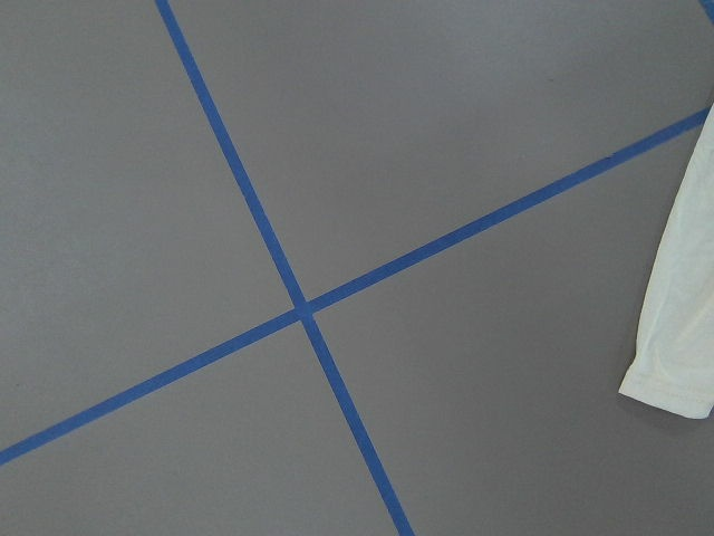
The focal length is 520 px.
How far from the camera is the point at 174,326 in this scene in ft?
1.33

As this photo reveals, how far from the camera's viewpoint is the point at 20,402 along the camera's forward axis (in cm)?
40.4

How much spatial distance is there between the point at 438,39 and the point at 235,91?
0.17m

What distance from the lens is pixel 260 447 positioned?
0.39 m

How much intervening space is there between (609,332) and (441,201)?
0.16 m

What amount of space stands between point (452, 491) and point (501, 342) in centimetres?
11.5

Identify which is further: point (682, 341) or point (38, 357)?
point (38, 357)

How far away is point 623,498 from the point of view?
0.37m

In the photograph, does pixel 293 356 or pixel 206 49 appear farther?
pixel 206 49

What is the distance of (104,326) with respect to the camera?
16.06 inches

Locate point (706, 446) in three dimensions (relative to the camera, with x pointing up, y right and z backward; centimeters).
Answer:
(-12.7, 25.2, -37.3)

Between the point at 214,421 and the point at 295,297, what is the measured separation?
4.38 inches

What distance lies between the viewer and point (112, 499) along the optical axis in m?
0.39

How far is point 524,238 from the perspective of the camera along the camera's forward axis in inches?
15.75

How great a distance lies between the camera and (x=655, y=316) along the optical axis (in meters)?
0.38

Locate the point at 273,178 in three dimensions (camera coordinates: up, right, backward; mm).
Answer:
(75, -67, -418)

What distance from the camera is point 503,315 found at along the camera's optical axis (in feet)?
1.29

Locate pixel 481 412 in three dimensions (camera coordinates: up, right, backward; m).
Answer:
(-0.105, 0.092, -0.384)

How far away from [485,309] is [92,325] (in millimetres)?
307

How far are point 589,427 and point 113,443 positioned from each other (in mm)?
357

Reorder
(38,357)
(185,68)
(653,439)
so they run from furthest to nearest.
(185,68) → (38,357) → (653,439)

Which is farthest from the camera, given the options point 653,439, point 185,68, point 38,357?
point 185,68
